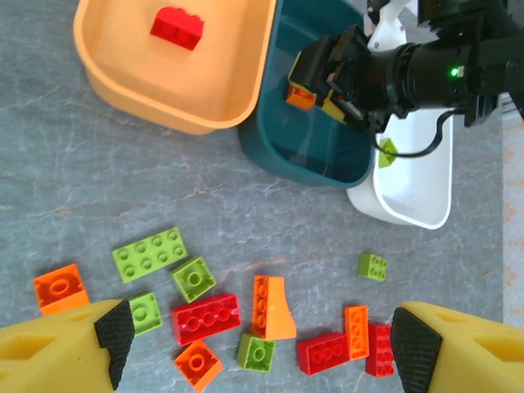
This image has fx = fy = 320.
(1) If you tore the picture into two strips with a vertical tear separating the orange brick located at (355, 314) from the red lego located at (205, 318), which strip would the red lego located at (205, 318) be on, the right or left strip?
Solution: left
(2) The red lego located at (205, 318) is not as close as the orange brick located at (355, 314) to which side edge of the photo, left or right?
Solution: right
